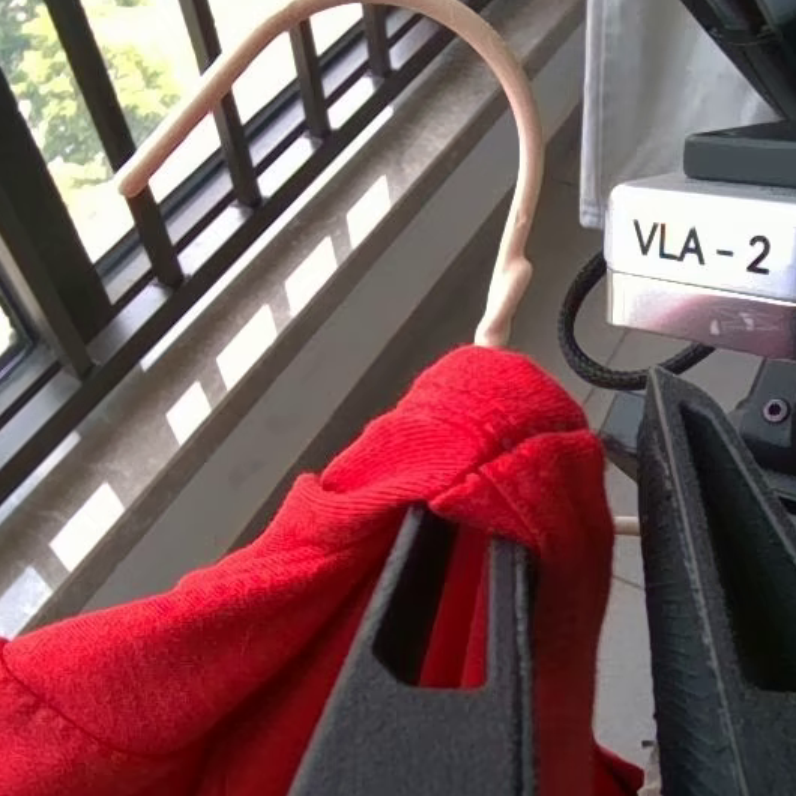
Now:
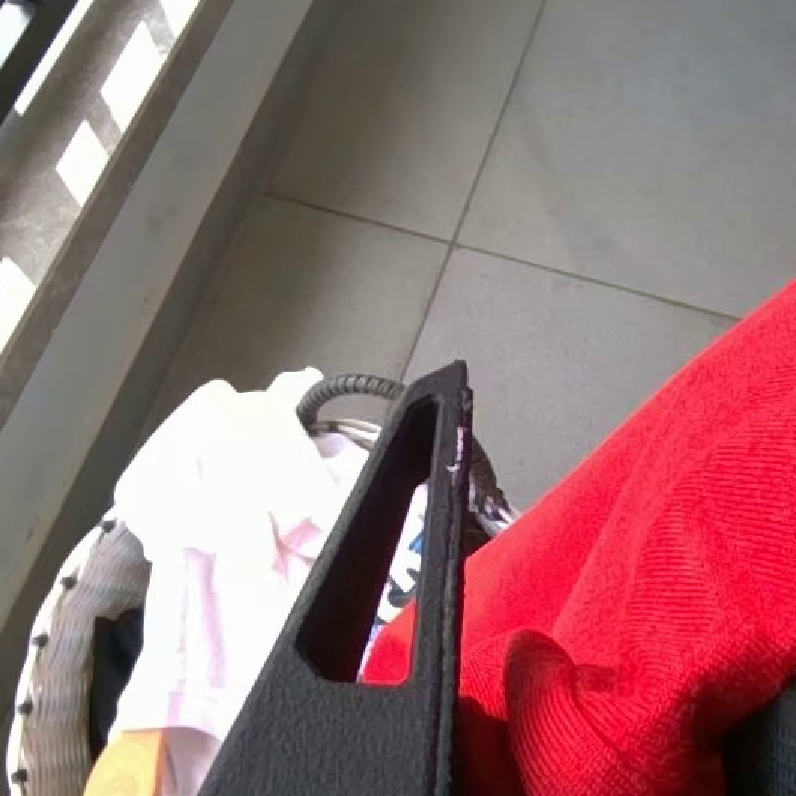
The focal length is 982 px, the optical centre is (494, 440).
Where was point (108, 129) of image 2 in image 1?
[211, 394]
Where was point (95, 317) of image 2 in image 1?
[161, 554]
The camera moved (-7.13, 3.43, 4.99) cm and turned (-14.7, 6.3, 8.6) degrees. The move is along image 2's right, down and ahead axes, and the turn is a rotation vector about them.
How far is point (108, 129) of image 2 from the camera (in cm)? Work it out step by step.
Match in image 1: (211, 394)
Lens distortion: small
With the camera's turn undone = (211, 394) rotated by (14.7, -6.3, -8.6) degrees = (51, 182)
Disparity in x = 51 - 108 = -57 px
Pixels from centre = 51 - 494 = -443 px
Depth = (focal length × move right - pixels from centre × move ahead) / disparity = (982 × (-7.13) - (-443) × 4.99) / (-57) = (-7001.66 - (-2210.57)) / (-57) = -4791.09 / (-57) = 84.1 cm
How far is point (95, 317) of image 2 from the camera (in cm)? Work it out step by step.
Match in image 1: (161, 554)
Lens distortion: small
With the camera's turn undone = (161, 554) rotated by (14.7, -6.3, -8.6) degrees = (39, 360)
Disparity in x = 39 - 95 = -56 px
Pixels from centre = 39 - 494 = -455 px
Depth = (focal length × move right - pixels from centre × move ahead) / disparity = (982 × (-7.13) - (-455) × 4.99) / (-56) = (-7001.66 - (-2270.45)) / (-56) = -4731.21 / (-56) = 84.5 cm
